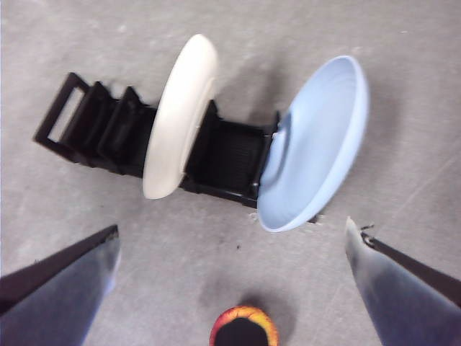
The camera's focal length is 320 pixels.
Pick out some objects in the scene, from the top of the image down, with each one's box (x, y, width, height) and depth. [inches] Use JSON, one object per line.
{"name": "white plate", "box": [143, 35, 75, 164], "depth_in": 12.1}
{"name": "light blue plate", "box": [258, 56, 111, 176], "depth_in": 14.4}

